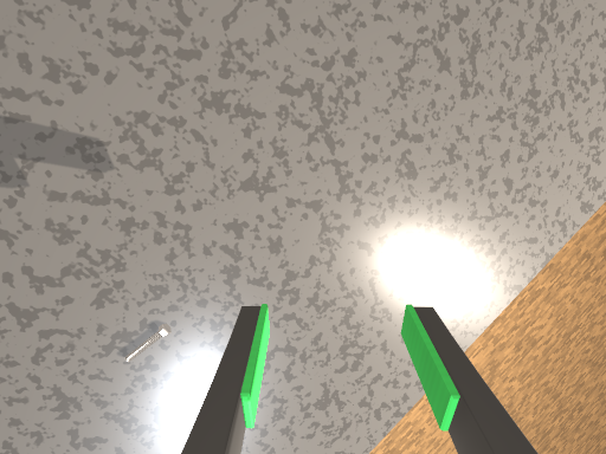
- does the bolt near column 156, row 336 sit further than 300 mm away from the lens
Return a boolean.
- false
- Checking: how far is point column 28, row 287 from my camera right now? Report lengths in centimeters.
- about 16.8 cm
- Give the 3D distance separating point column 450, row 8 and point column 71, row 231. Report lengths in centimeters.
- about 30.6 cm
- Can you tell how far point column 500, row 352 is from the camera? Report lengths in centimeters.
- about 151.5 cm
